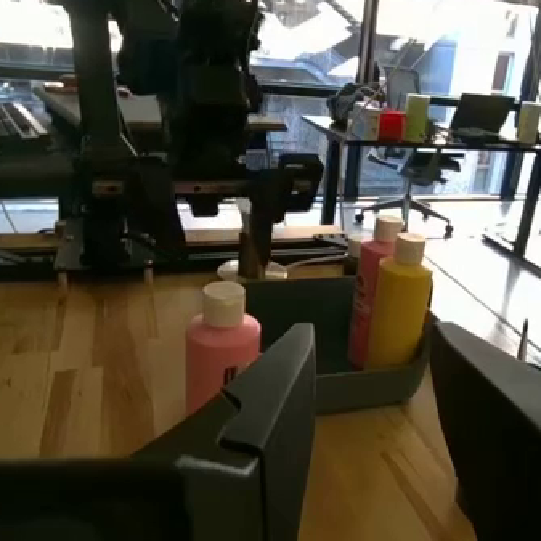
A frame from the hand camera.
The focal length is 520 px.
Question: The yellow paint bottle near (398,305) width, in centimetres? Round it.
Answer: 5 cm

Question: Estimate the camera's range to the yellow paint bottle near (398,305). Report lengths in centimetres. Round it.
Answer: The camera is 47 cm from the yellow paint bottle near (398,305).

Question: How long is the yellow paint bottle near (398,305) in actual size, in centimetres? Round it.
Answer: It's 13 cm long.

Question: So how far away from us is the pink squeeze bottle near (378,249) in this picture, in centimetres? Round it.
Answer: Estimated at 51 cm.

